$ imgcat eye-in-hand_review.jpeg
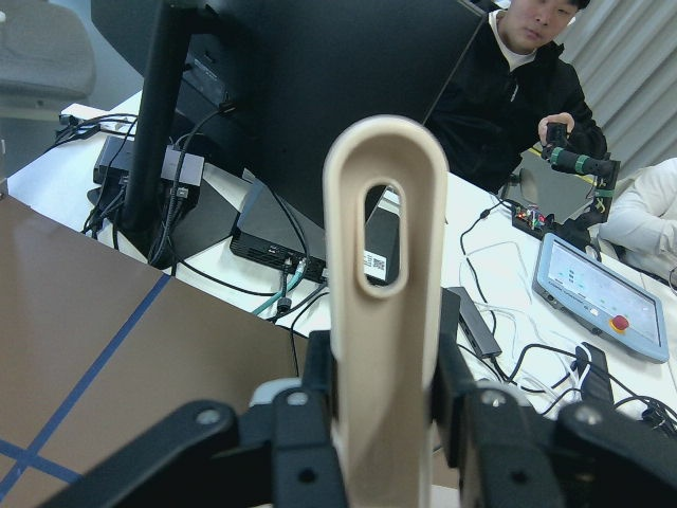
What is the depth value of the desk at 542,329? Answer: Around 88.3 centimetres
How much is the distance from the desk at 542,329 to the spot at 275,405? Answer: Around 86.7 centimetres
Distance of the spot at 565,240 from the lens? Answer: Around 111.5 centimetres
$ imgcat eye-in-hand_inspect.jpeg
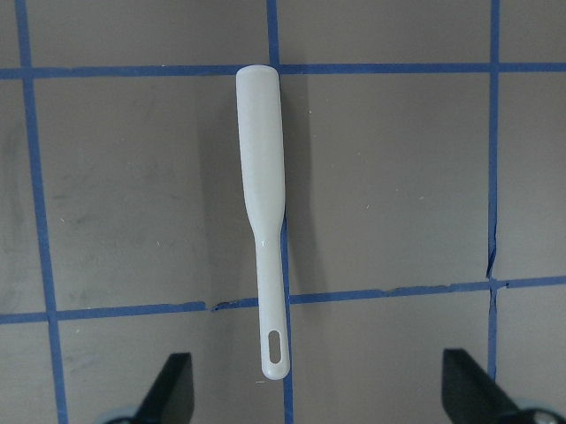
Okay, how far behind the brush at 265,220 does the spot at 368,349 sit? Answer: Around 8.5 centimetres
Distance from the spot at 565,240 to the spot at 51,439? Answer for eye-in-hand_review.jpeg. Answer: Around 104.3 centimetres
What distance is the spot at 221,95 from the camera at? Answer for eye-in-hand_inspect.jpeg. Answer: Around 41.0 centimetres
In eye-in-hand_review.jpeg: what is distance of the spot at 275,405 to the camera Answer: Around 10.8 centimetres
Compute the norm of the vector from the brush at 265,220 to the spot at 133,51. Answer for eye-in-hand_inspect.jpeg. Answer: Around 21.1 centimetres
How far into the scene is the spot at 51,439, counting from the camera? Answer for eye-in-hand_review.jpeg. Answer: Around 44.1 centimetres
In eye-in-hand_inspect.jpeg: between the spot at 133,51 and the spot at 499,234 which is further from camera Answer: The spot at 499,234
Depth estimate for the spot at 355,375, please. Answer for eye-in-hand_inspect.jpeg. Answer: Around 45.7 centimetres
